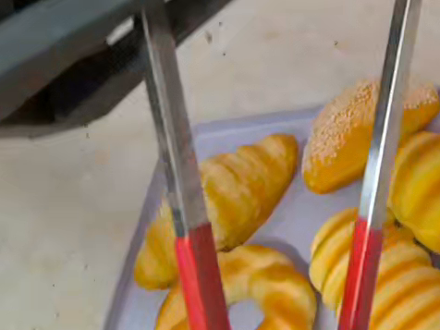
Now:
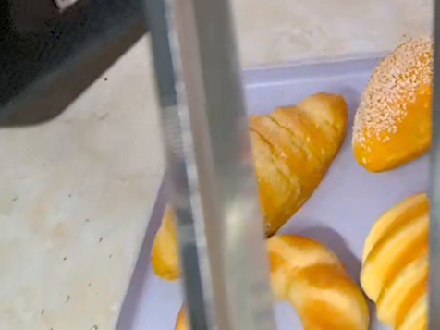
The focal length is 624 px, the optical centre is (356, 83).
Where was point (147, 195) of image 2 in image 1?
[128, 226]
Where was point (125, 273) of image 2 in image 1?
[109, 290]
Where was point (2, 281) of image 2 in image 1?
out of view
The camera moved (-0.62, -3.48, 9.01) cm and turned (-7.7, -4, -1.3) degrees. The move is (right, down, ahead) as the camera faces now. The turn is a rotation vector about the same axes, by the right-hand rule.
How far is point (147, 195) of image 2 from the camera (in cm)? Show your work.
Match in image 1: (128, 226)
Lens distortion: small, but non-square pixels can throw off triangulation
Depth by eye ≈ 41.8 cm
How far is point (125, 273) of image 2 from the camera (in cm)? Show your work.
Match in image 1: (109, 290)
Lens distortion: small, but non-square pixels can throw off triangulation
Depth by eye ≈ 38.6 cm
